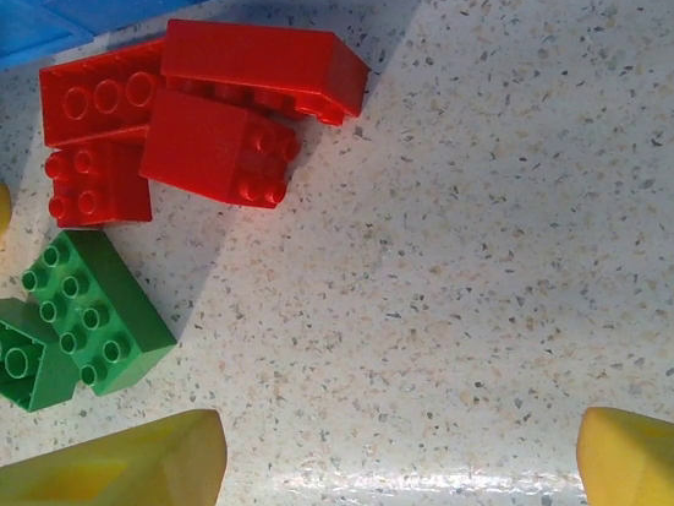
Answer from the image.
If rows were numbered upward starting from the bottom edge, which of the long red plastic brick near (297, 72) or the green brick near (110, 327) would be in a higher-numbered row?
the long red plastic brick

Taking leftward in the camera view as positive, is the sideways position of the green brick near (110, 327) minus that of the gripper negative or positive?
positive

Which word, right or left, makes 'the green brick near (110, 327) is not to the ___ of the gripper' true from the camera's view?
right

